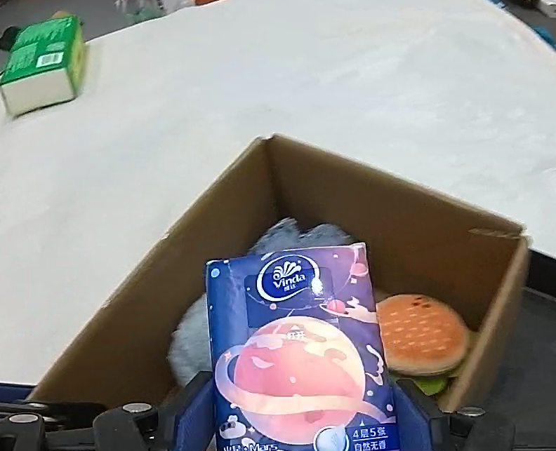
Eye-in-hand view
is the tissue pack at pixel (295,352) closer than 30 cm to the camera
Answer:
Yes
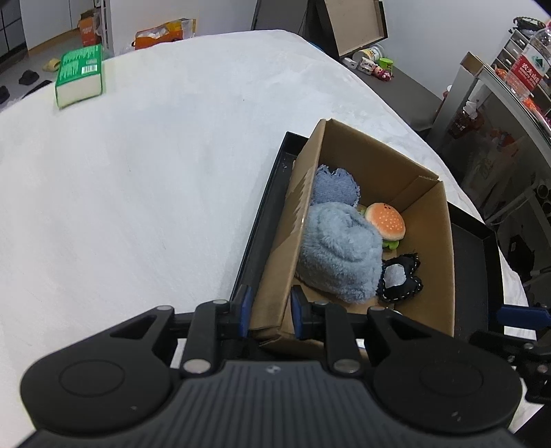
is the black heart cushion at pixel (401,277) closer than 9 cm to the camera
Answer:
No
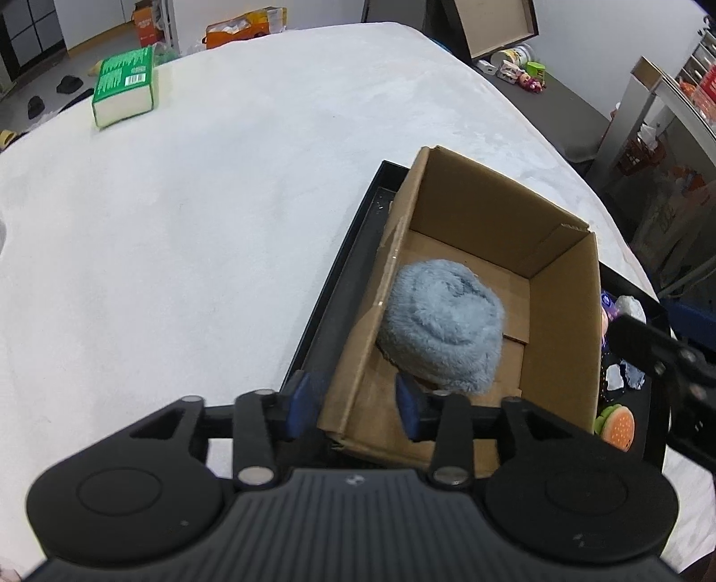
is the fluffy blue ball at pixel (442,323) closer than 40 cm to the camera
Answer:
Yes
